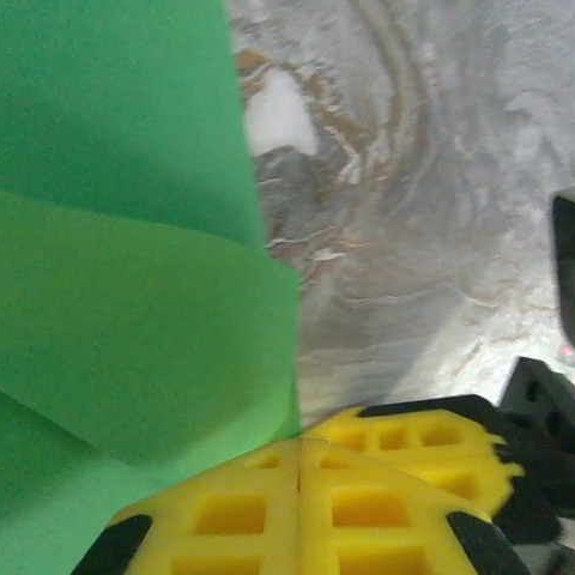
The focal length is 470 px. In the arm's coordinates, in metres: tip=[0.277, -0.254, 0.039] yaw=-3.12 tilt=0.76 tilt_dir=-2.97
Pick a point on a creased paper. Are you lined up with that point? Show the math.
Creased paper: pixel (79, 238)
Going straight down, the gripper lands at: (230, 418)
Gap right in the image ≈ -0.027 m
Gap up in the image ≈ 0.048 m
Image right, in the arm's axes = (cos(yaw), sin(yaw)) = (cos(-3.12), sin(-3.12)) = (-1.000, -0.022)
Image up, in the arm's axes = (-sin(yaw), cos(yaw)) = (0.022, -1.000)
Move = gap right · image right + gap up · image up = -0.027 · (-1.000, -0.022) + 0.048 · (0.022, -1.000) = (0.028, -0.047) m
Goal = tip + move = (0.277, -0.254) + (0.028, -0.047) = (0.305, -0.301) m
Length of the move = √(0.028² + (-0.047)²) = 0.055 m
Lined up (within 0.02 m)? 0.055 ≥ 0.02, so no
